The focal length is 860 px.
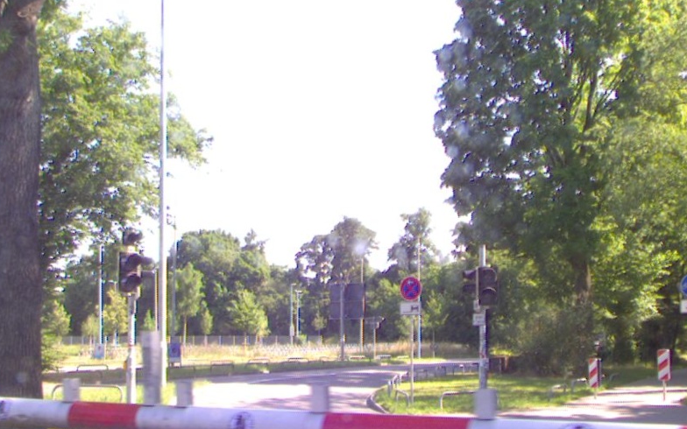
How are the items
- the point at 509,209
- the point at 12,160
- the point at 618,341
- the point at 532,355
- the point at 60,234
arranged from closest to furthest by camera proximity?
1. the point at 12,160
2. the point at 60,234
3. the point at 532,355
4. the point at 509,209
5. the point at 618,341

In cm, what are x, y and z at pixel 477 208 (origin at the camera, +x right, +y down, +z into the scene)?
(617, -20, 4073)

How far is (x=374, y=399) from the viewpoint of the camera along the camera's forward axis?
23963 mm

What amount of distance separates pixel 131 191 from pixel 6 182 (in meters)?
19.5

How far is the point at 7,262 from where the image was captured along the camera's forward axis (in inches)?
398

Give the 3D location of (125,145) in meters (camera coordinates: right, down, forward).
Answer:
(-6.94, -2.07, 27.39)

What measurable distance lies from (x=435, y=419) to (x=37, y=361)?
10806 millimetres

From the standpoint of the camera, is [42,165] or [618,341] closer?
[42,165]

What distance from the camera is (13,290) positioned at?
1011 cm

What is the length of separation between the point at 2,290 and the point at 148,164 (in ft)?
71.4

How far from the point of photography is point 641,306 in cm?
5071

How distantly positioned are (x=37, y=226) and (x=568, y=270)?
1331 inches

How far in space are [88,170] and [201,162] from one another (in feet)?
13.7

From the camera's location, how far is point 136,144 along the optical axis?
27.5 m

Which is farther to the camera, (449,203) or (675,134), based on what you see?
(449,203)

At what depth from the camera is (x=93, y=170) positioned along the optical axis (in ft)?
96.8

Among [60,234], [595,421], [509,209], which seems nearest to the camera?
[595,421]

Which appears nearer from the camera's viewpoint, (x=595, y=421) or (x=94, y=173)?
(x=595, y=421)

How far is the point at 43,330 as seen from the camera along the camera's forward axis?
1050 cm

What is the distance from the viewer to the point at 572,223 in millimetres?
33111

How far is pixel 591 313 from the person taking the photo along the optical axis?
34985 millimetres

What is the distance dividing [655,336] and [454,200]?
28272 mm

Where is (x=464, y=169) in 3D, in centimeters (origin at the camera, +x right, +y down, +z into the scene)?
(501, -175, 3669)
